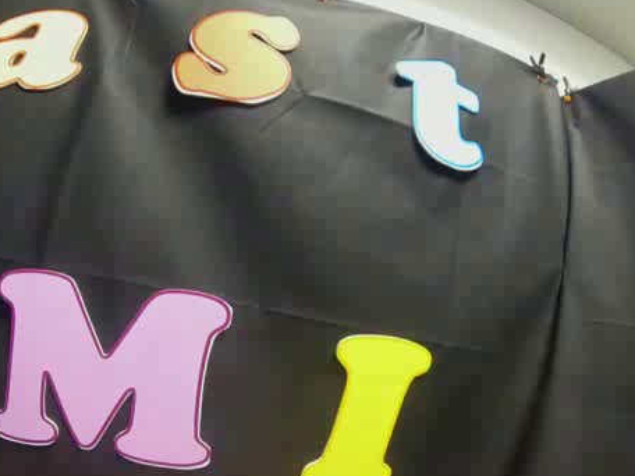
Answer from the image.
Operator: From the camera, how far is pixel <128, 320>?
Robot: 23.3 in
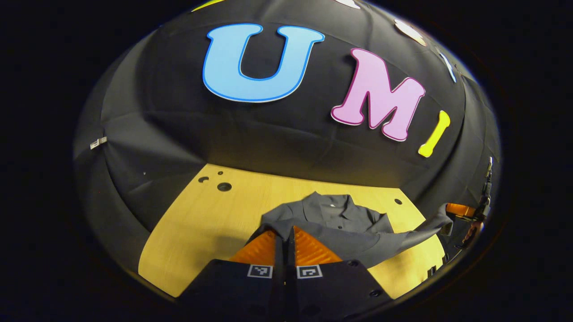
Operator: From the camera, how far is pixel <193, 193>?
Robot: 16.5 in
